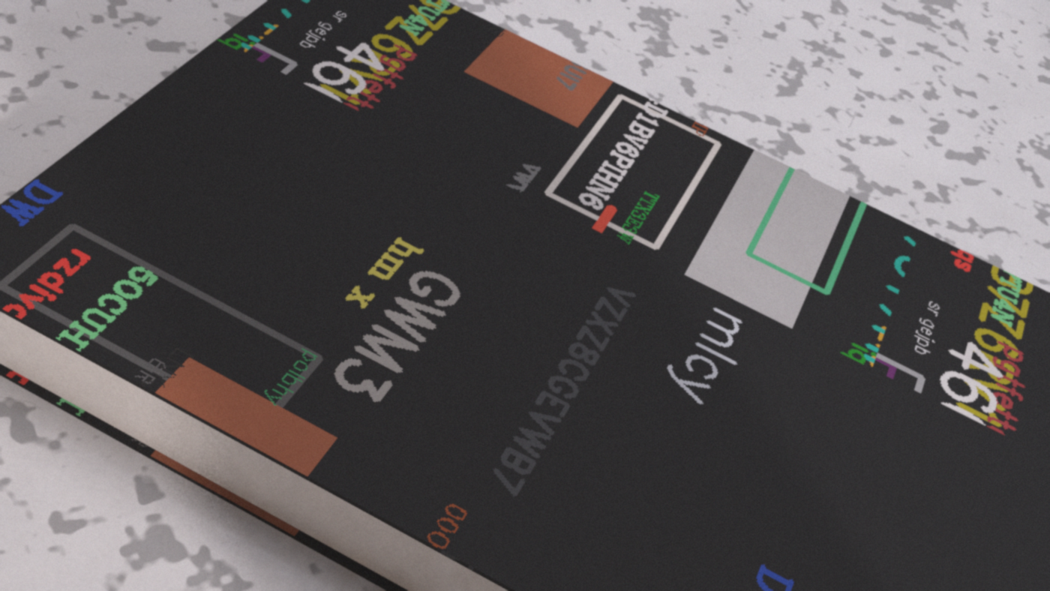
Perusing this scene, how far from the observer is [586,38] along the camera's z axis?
0.345 m

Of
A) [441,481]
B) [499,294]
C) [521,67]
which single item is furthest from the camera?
[521,67]

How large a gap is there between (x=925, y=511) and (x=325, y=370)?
0.362 ft

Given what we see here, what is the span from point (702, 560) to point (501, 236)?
7.8 centimetres

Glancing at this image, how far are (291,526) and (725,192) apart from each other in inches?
4.82

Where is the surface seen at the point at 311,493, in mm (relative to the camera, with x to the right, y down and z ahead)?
(-35, 32, 211)

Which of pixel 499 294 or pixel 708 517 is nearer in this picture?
pixel 708 517

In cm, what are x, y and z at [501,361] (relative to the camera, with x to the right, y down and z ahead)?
(-0.4, 1.2, 23.3)

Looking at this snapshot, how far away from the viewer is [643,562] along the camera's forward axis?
21.0 cm

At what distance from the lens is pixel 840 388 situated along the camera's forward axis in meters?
0.250

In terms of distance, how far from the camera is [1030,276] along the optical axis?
1.054ft

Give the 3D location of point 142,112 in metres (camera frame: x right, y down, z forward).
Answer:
(-0.075, -0.036, 0.255)

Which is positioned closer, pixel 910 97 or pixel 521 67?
pixel 521 67

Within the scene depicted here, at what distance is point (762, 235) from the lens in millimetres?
277

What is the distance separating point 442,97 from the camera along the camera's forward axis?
0.926ft

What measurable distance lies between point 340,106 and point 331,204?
3.0 centimetres

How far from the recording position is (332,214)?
0.249 meters

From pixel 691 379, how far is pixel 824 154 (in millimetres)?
117

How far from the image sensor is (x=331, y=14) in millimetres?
293

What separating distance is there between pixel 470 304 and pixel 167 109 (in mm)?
74

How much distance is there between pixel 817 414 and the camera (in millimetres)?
244

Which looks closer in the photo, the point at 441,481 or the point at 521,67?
the point at 441,481

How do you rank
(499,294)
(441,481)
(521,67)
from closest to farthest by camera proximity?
1. (441,481)
2. (499,294)
3. (521,67)
